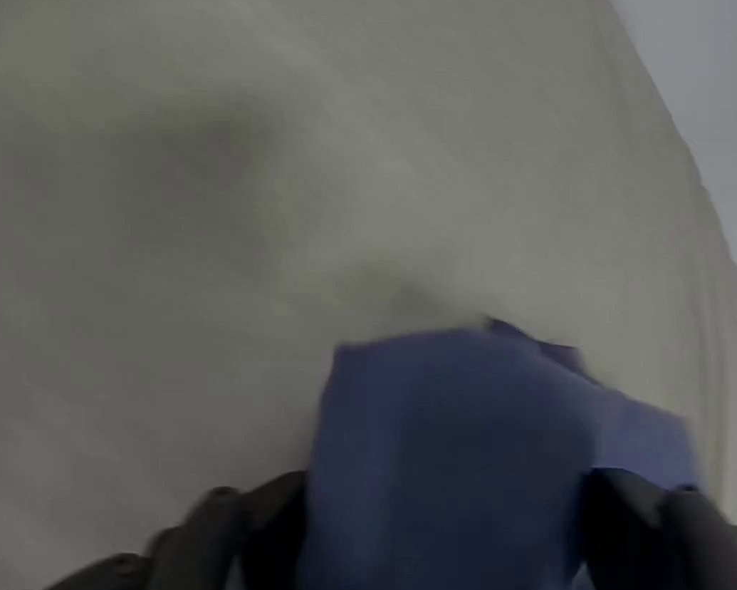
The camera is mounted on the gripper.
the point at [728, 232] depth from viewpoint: 87.4 cm.
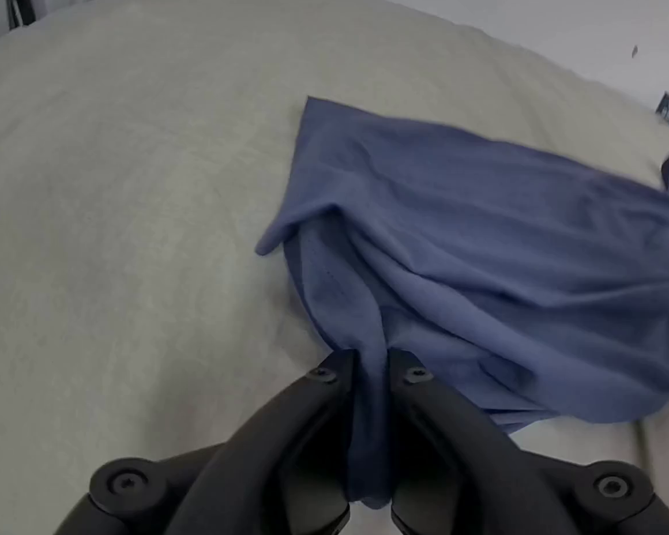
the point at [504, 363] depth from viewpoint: 13.0 cm.
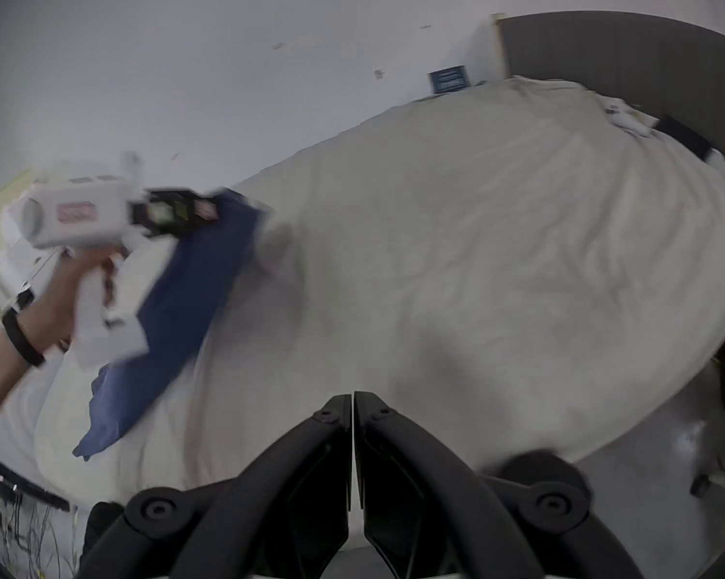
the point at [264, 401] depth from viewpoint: 28.0 cm.
